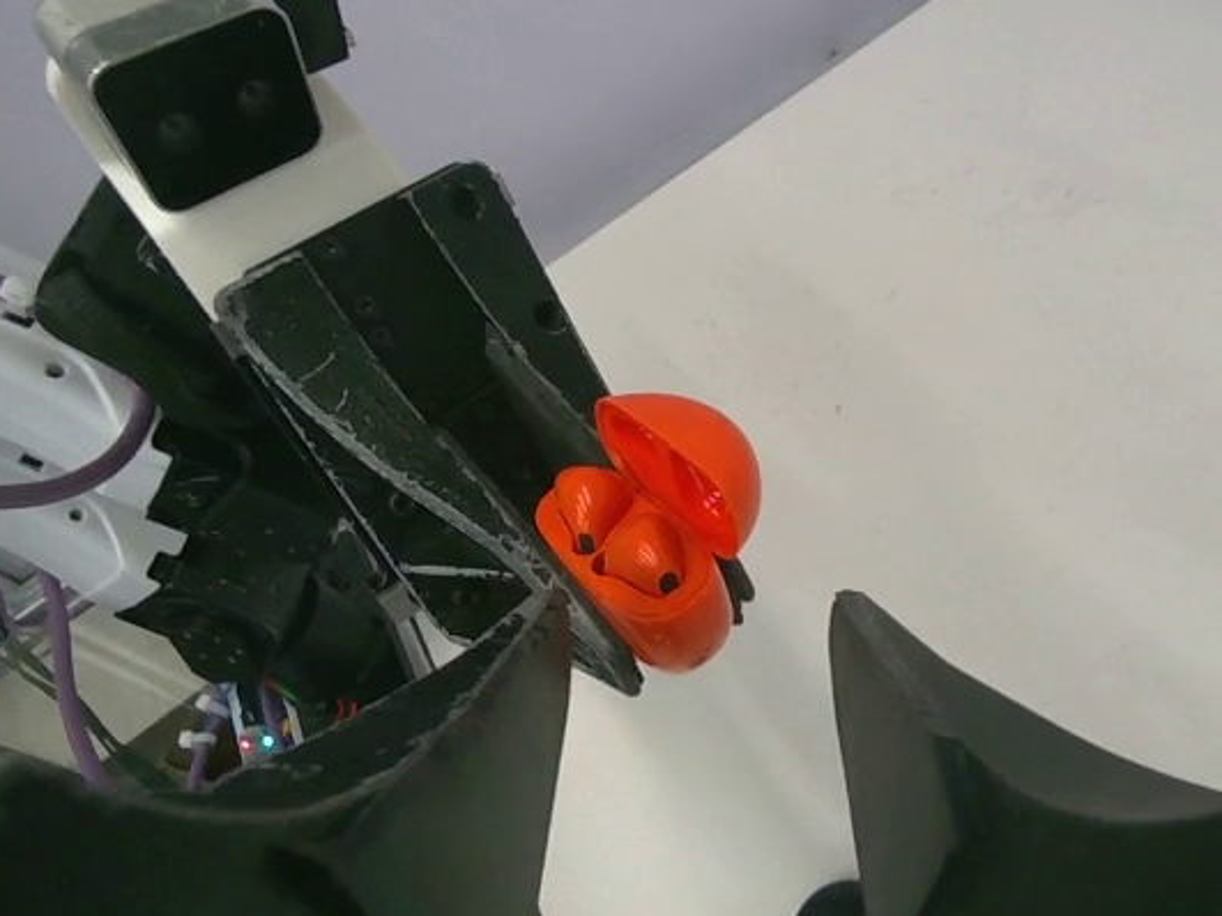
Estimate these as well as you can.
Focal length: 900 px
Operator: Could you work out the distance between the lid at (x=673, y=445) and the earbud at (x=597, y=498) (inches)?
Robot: 0.9 inches.
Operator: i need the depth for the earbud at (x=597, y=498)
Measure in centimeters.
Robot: 17.5 centimeters.
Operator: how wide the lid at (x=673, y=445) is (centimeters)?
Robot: 2.1 centimeters.
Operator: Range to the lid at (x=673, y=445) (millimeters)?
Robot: 162 millimeters.
